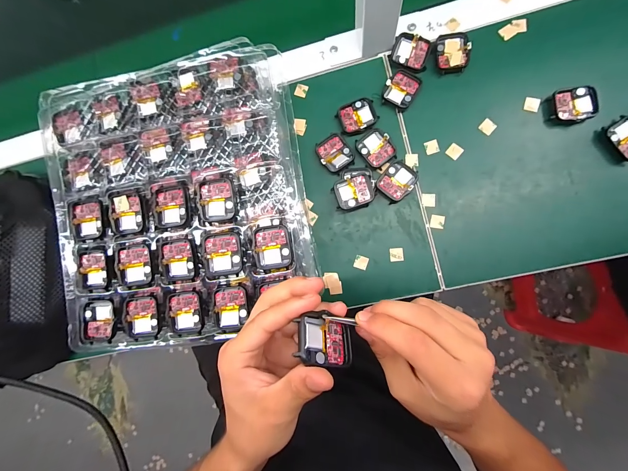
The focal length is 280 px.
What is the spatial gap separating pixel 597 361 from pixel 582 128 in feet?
3.59

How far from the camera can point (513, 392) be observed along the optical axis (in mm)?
970

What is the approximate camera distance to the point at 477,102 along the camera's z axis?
0.33m

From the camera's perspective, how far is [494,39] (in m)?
0.33

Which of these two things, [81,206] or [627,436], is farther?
[627,436]

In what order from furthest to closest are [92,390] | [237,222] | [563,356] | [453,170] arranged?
[92,390] → [563,356] → [453,170] → [237,222]

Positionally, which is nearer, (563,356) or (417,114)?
(417,114)

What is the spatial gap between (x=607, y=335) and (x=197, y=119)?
977 millimetres

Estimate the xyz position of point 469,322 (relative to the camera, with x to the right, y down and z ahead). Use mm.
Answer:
(123, 69, 221)

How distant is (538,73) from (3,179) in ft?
2.21

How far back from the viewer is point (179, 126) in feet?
0.99

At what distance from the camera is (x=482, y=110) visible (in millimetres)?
331

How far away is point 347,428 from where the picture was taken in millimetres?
338

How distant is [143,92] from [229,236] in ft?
0.62

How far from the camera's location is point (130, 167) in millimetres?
308

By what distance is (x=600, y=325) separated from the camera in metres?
0.67

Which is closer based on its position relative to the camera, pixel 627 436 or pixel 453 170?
pixel 453 170

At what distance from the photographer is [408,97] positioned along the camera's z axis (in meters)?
0.34

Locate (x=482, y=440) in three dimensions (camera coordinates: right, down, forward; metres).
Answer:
(0.142, 0.174, 0.236)

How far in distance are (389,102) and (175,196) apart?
0.895 ft

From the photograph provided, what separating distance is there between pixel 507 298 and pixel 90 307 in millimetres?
1167

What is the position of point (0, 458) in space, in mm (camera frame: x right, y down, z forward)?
(-1308, 929, 1161)

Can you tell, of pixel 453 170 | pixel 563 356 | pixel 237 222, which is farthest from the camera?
pixel 563 356
